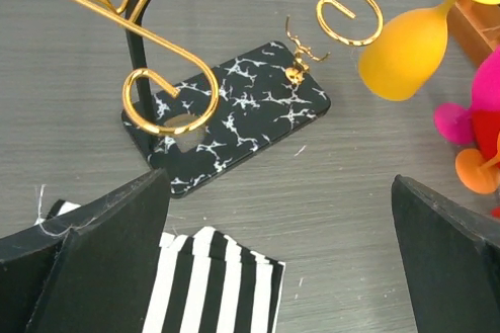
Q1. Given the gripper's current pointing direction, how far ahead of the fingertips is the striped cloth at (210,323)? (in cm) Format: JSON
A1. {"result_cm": 3.1}

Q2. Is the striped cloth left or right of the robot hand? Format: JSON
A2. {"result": "left"}

